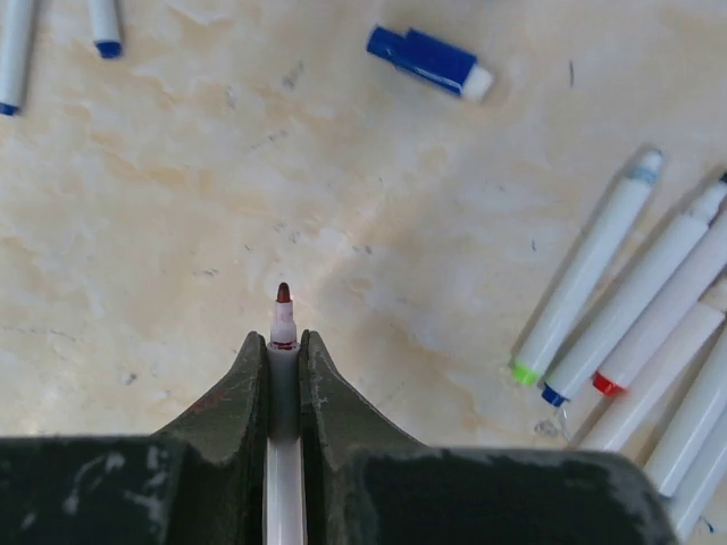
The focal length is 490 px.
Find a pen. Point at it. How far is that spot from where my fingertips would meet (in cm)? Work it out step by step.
Where the fingertips would meet: at (289, 343), depth ≈ 14.9 cm
Pen: at (628, 198), depth ≈ 14.9 cm
Ahead = object depth - fingertip depth = 14.9 - 14.9 = 0.0 cm
Right of the fingertips ≈ 10.4 cm
Down from the fingertips ≈ -4.4 cm
Total distance = √(ahead² + right² + down²) = √(0.0² + 10.4² + (-4.4)²) = 11.3 cm
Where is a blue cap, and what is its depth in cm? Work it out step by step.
Position in the image: (424, 56)
Edges: (373, 31), (467, 76)
Apparent span = √((467 - 373)² + (76 - 31)²) = 104 px
True span ≈ 3.4 cm
Distance = focal length · true span / apparent span = 490 · 3.4 / 104 = 16.0 cm
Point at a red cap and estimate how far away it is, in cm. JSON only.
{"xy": [604, 385], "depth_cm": 15.9}
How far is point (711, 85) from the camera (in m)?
0.143
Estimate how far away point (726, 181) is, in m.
0.142
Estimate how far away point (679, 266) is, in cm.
14.7
